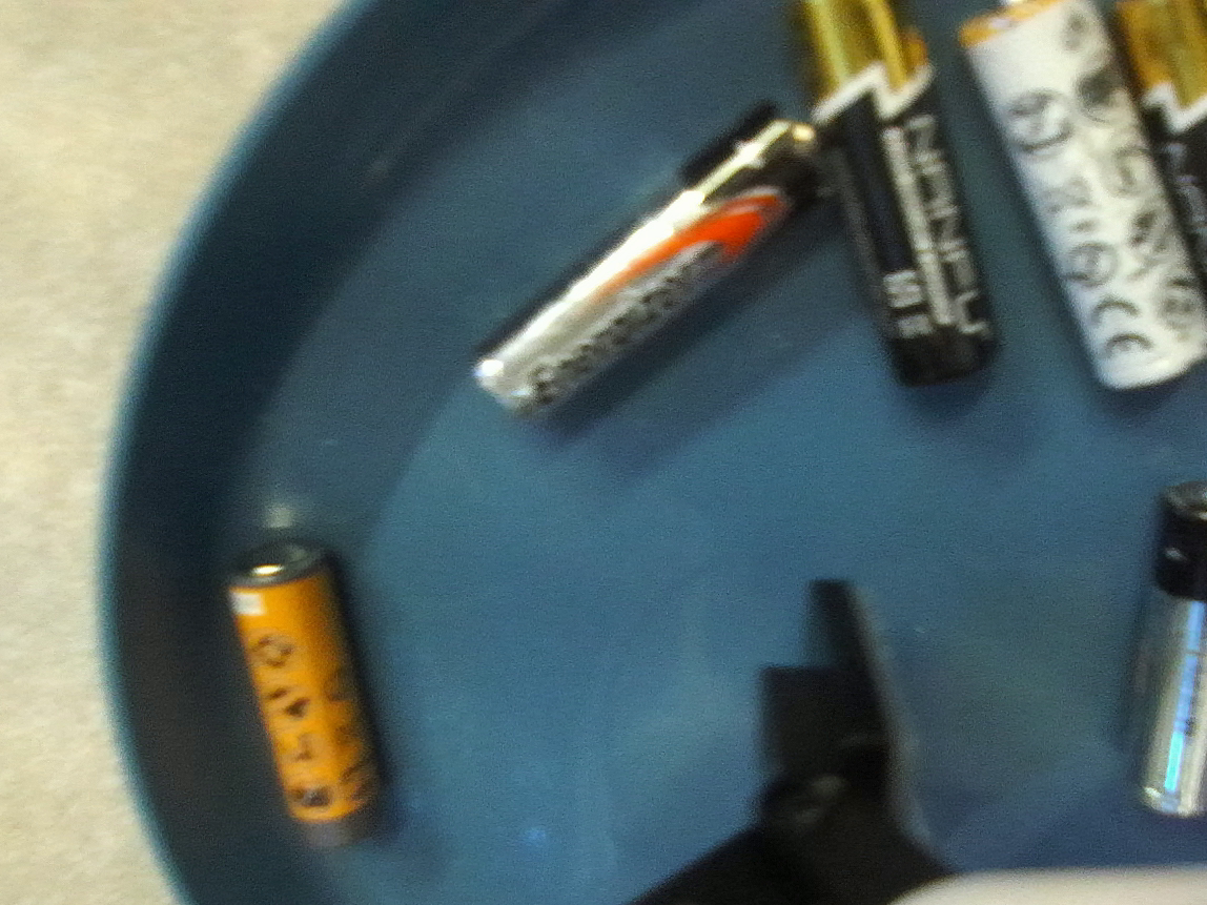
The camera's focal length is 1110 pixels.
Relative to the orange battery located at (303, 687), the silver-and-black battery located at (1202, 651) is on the right in the image.
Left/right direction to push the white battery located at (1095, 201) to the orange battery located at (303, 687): left.
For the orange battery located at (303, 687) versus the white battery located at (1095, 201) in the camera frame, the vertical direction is down.
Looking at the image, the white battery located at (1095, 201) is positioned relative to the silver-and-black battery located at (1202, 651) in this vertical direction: up.
